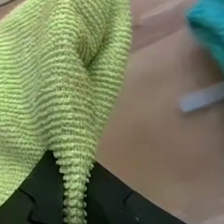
how far apart the point at [109, 223] and the folded lime green towel seen at [50, 81]
Report lengths in mm.

49 mm

Q: distance between the point at [82, 192] and the point at [52, 167]? Report lengths in mm.

13 mm

Which is at less depth: the point at [205, 27] or the point at [52, 167]?

The point at [52, 167]

Which is the more distant of the point at [109, 223] and the folded lime green towel seen at [50, 81]?

The folded lime green towel seen at [50, 81]

